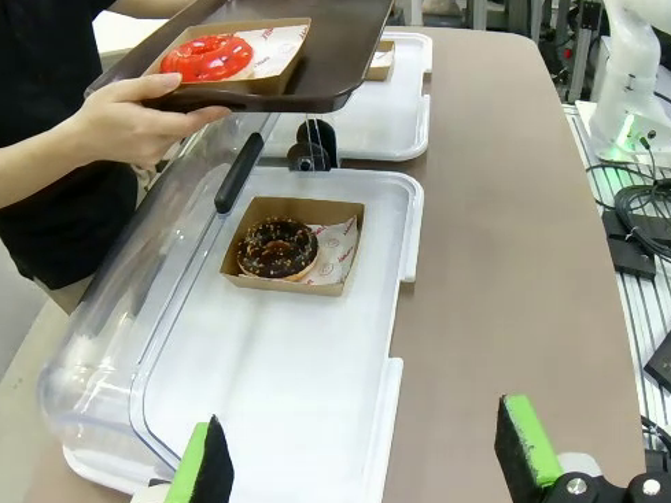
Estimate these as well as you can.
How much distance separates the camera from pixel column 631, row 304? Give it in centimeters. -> The camera is 67.5 cm from pixel column 631, row 304.
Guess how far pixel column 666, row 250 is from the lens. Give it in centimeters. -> I'd estimate 69.7 cm.
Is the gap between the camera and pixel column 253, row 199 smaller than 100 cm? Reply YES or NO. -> YES
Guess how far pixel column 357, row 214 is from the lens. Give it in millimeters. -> Roughly 600 mm from the viewpoint.
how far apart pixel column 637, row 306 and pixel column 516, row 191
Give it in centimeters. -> Close to 27.7 cm.
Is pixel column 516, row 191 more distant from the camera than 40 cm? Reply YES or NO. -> YES
